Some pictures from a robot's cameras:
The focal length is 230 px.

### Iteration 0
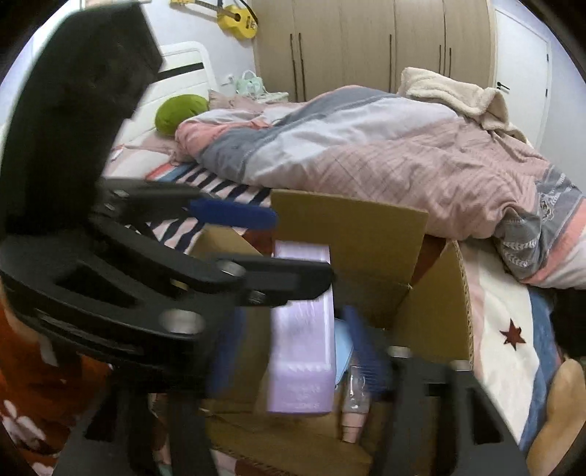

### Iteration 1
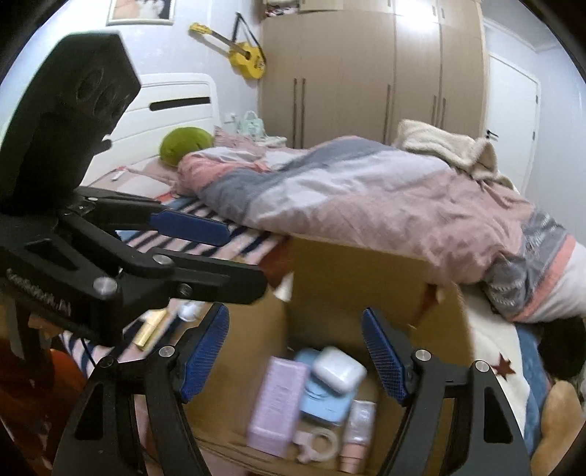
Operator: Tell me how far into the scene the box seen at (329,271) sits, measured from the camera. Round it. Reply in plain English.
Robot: Somewhere near 0.20m.
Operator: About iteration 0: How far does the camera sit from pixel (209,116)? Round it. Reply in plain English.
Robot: The camera is 0.62m from pixel (209,116).
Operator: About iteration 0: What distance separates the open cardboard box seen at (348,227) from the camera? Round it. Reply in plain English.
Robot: 0.18m.
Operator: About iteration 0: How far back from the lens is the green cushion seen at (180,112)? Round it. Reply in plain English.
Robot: 0.66m or so.
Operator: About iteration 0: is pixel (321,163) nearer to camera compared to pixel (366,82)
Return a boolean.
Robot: True
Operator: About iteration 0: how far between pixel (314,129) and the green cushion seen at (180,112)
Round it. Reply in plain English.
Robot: Looks like 0.57m.
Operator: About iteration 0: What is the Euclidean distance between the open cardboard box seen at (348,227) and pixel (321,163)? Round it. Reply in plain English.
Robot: About 0.27m.
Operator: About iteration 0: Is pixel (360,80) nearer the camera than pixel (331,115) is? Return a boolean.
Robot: False
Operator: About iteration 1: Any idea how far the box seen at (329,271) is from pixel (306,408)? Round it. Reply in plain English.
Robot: It's about 0.15m.
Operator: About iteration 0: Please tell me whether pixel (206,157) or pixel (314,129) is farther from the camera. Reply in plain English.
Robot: Pixel (206,157) is further.
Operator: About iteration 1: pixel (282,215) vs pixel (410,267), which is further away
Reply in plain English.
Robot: That would be pixel (282,215).
